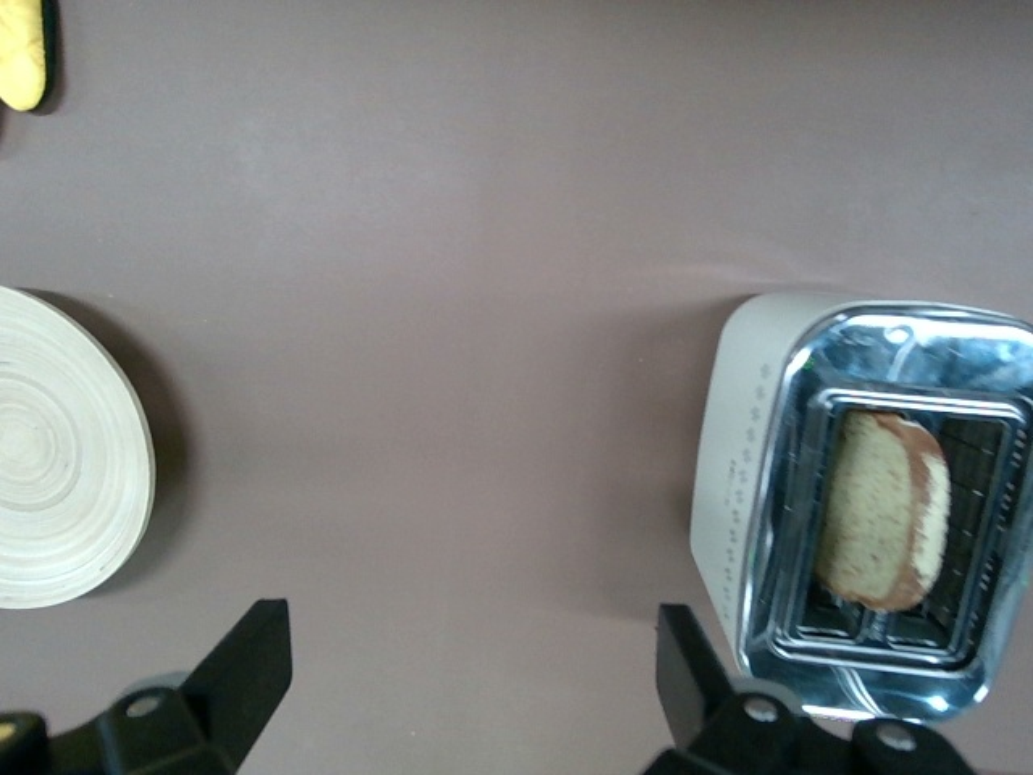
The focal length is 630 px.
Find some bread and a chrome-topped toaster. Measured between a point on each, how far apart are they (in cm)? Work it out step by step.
Bread: at (880, 509), depth ≈ 32.3 cm
Chrome-topped toaster: at (735, 486), depth ≈ 39.7 cm
Difference in the image plane ≈ 5.1 cm
Depth difference = 39.7 − 32.3 = 7.4 cm
Total distance = √(difference in the image plane² + depth difference²) = √(5.1² + 7.4²) = 9.0 cm
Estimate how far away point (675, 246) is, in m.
0.499
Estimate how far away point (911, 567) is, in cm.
30.4
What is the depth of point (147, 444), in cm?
52.7
